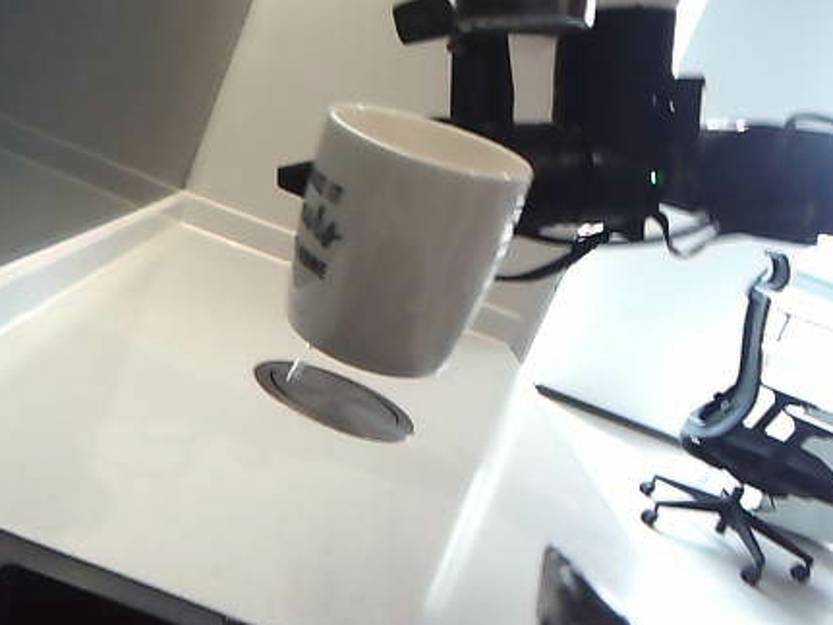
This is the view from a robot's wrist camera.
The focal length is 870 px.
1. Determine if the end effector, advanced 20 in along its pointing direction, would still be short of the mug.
No
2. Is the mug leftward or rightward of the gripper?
Right
